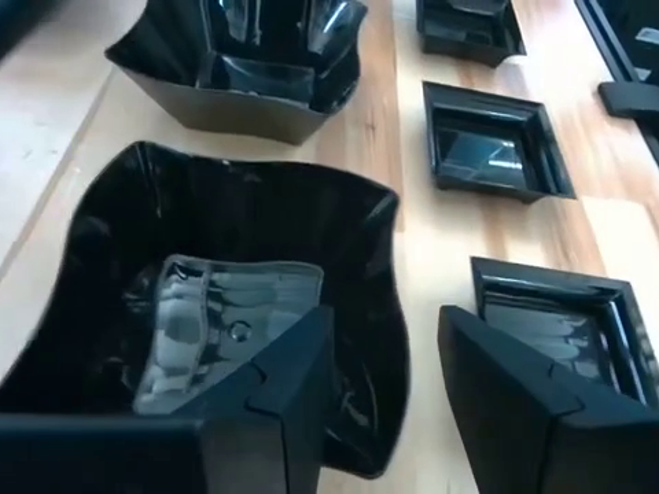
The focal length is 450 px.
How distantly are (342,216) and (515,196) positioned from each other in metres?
0.097

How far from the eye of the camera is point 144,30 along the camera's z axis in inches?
6.80

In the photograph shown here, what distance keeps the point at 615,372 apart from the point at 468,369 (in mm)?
98

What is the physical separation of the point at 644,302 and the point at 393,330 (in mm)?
129

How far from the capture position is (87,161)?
17.4 cm

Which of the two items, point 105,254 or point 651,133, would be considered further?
point 651,133

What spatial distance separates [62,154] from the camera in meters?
0.173

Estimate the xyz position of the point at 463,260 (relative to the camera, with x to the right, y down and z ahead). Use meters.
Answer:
(0.053, 0.005, 0.172)

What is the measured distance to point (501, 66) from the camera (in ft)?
0.845

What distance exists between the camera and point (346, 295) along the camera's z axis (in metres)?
0.127

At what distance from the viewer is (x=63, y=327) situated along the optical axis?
0.106 metres

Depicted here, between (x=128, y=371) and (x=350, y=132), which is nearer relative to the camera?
(x=128, y=371)

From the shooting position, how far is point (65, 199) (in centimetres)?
16.2

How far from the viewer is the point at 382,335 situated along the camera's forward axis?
4.38 inches

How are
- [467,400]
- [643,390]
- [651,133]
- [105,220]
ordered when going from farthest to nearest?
[651,133] → [643,390] → [105,220] → [467,400]

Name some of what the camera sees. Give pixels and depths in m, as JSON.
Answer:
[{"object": "small square plate", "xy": [552, 342], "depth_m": 0.152}, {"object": "wavy-edged plate", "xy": [210, 297], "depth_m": 0.137}]

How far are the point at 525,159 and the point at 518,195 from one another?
27mm

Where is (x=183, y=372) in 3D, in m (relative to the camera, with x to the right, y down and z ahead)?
(-0.040, 0.035, 0.124)
